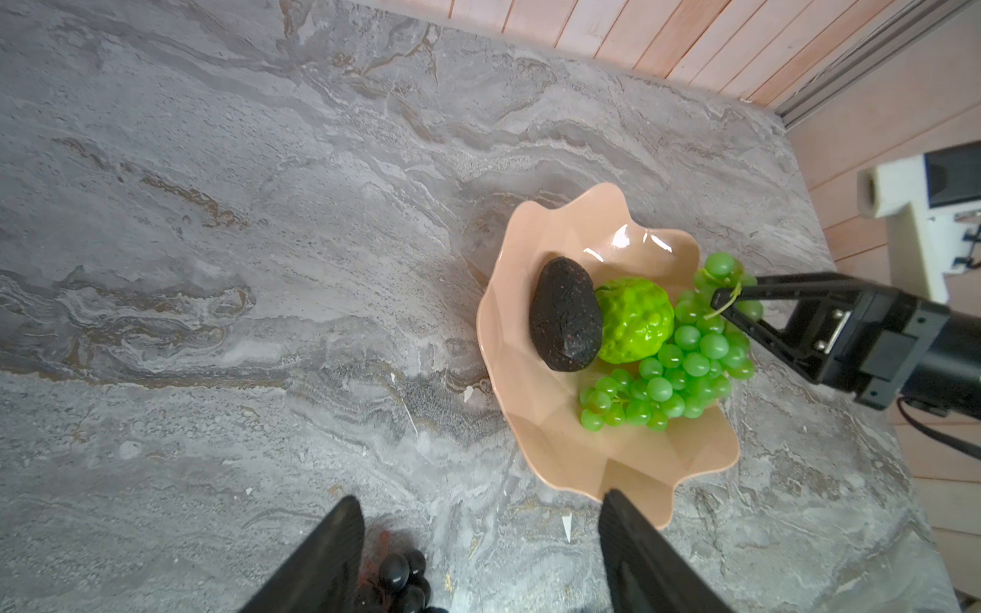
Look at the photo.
Is it true that advancing the gripper 9 cm would make its fingertips overshoot the peach fruit bowl at (635, 461)?
=> no
Looking at the picture, is the peach fruit bowl at (635, 461) to the right or to the left of the fingertips?
=> right
Is the black bumpy avocado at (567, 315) located left or right of the gripper in the camera view?
=> right
Which way — right or left — should the gripper move to back off from the bright green knobbly round fruit at (635, 305)?
=> left
Picture-wise, does getting the bright green knobbly round fruit at (635, 305) to the peach fruit bowl at (635, 461) require moving it down or up?
=> down
